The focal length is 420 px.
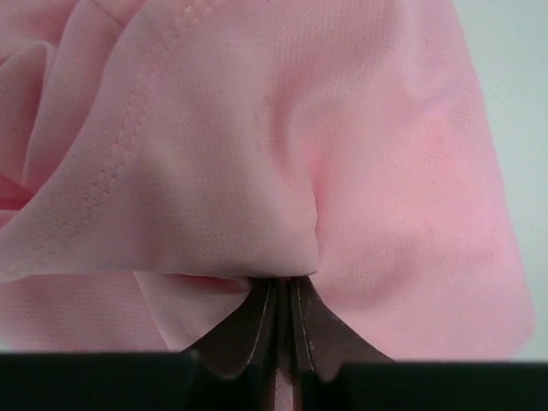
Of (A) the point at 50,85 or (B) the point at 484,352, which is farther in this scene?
(B) the point at 484,352

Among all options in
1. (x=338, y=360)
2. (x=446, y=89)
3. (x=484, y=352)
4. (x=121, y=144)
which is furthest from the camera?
(x=484, y=352)

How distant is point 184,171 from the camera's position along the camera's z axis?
0.126 meters

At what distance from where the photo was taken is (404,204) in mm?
155

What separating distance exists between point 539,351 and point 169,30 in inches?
9.19

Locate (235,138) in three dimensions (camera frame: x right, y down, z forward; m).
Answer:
(-0.011, -0.019, 0.125)

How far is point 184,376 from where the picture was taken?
33 millimetres

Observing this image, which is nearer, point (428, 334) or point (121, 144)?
point (121, 144)

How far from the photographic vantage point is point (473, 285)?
166 mm

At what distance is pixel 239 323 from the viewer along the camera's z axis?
0.310 ft

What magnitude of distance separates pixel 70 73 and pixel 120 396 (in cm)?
12.6

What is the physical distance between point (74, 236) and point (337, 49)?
99mm

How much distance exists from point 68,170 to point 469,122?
143mm

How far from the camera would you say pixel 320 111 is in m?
0.137

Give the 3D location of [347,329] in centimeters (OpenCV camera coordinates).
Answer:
(1.6, 2.7, 9.0)

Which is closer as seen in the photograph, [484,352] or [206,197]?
[206,197]

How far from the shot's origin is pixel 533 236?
20.2cm

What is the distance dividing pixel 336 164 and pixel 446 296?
0.071 meters

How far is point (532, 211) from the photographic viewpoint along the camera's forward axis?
7.85 inches

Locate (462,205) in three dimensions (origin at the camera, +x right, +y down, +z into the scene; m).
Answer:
(0.075, 0.000, 0.164)

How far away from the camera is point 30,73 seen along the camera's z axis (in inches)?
5.23

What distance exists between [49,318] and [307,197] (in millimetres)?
106

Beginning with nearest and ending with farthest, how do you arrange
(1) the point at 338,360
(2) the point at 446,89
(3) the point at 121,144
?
(1) the point at 338,360 < (3) the point at 121,144 < (2) the point at 446,89
